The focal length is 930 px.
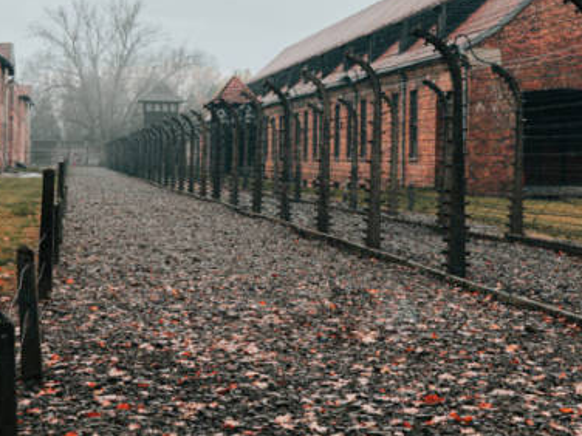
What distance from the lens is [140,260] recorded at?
534 inches

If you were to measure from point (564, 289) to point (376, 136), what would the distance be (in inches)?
173

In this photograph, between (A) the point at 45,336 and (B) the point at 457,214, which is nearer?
(A) the point at 45,336

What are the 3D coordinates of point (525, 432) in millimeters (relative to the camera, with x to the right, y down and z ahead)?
(1337, 1222, 5257)

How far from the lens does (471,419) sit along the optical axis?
18.1ft

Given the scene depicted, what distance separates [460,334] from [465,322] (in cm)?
59

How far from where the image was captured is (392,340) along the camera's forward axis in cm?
788

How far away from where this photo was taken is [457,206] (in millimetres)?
11428

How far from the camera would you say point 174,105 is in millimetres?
80577

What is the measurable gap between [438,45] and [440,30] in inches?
833

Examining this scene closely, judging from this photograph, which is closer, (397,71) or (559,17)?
(559,17)

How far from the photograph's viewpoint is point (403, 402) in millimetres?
5934

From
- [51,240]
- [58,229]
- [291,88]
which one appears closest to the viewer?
[51,240]

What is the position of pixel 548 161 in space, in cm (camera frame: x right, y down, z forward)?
(826, -180, 2918)

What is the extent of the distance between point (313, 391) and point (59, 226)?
7439mm

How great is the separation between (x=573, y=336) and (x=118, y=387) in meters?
4.04

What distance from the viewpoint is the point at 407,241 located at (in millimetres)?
16175

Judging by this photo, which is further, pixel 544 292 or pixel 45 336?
pixel 544 292

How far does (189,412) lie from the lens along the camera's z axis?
5807 mm

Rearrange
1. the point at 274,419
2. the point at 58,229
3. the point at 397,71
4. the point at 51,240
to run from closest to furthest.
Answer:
1. the point at 274,419
2. the point at 51,240
3. the point at 58,229
4. the point at 397,71

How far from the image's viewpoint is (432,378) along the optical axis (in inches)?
259

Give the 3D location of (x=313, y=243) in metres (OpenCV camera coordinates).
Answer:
(0.40, 0.44, 16.24)

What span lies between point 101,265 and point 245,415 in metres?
7.63
